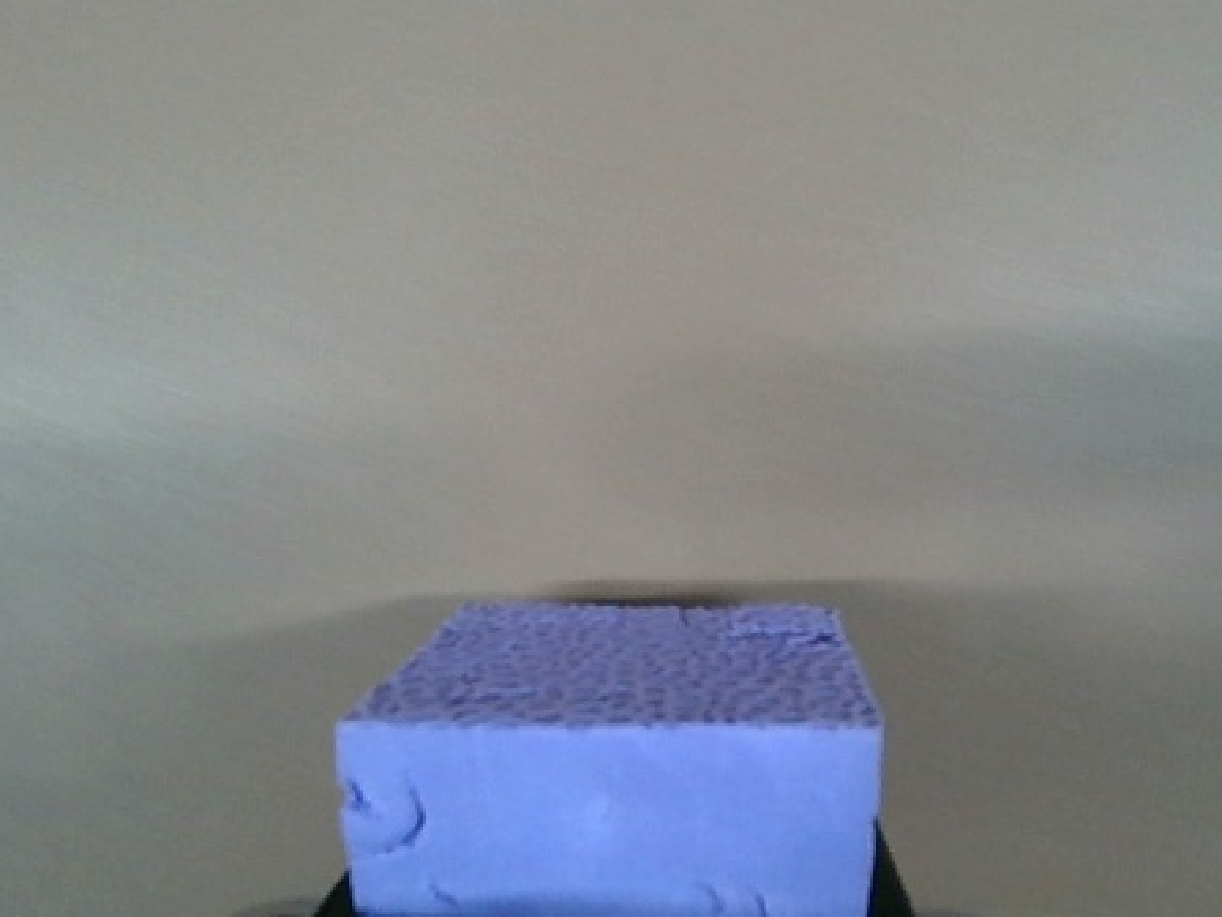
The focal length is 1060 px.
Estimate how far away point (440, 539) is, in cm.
19.1
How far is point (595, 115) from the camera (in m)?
0.187
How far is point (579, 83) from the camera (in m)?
0.187
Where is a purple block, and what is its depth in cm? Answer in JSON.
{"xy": [612, 809], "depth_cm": 11.7}
